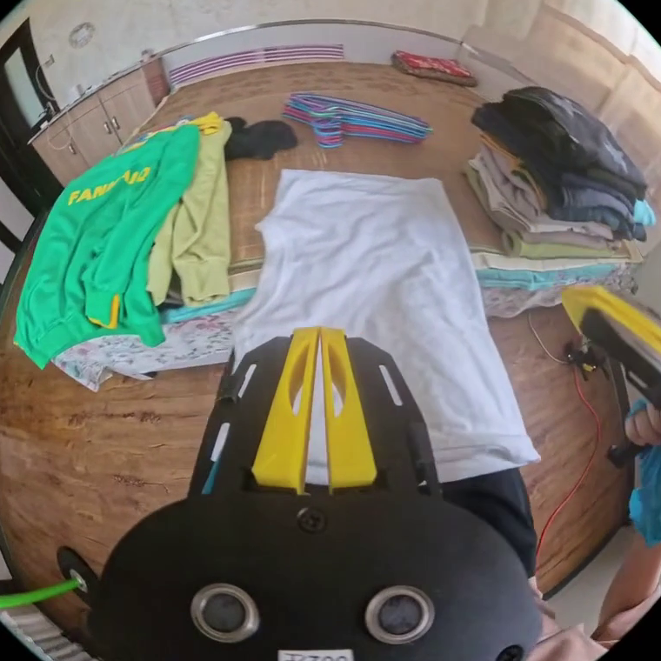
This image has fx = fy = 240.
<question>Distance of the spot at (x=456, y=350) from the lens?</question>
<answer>Roughly 30.4 centimeters from the viewpoint.</answer>
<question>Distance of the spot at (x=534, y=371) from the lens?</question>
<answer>Roughly 93.2 centimeters from the viewpoint.</answer>
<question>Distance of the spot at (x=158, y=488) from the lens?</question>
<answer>Roughly 71.3 centimeters from the viewpoint.</answer>
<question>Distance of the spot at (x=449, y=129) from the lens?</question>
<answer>Roughly 71.5 centimeters from the viewpoint.</answer>
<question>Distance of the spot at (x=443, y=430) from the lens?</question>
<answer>Roughly 24.2 centimeters from the viewpoint.</answer>
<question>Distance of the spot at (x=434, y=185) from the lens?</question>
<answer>Roughly 50.1 centimeters from the viewpoint.</answer>
